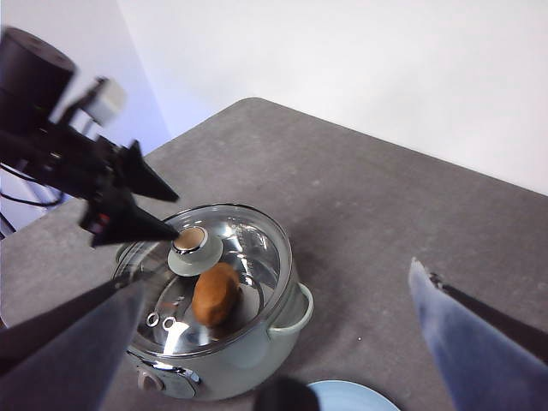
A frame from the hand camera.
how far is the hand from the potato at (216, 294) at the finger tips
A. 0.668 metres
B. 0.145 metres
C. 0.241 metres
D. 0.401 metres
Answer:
D
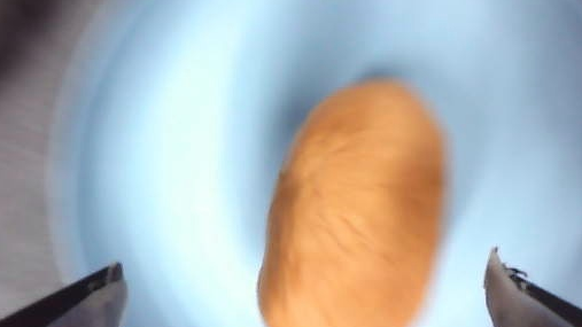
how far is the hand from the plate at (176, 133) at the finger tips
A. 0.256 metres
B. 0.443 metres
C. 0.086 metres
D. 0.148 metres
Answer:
C
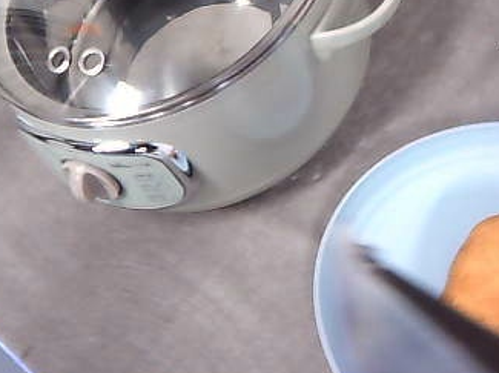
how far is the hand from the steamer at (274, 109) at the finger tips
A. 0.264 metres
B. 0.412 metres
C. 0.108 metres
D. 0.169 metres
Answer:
A
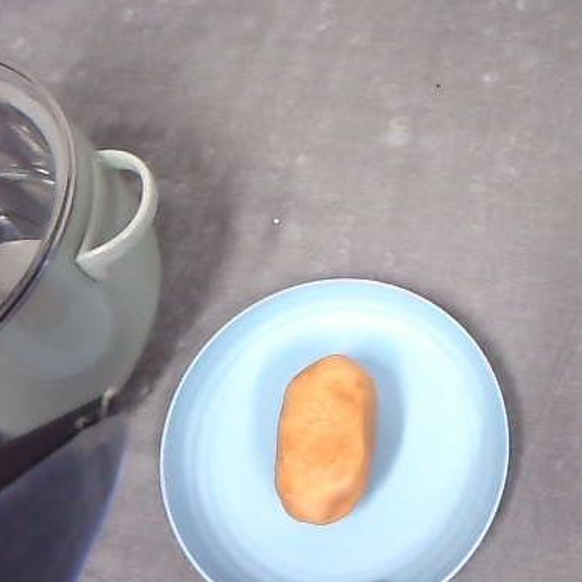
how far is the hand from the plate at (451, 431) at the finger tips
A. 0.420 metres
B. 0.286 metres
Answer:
B
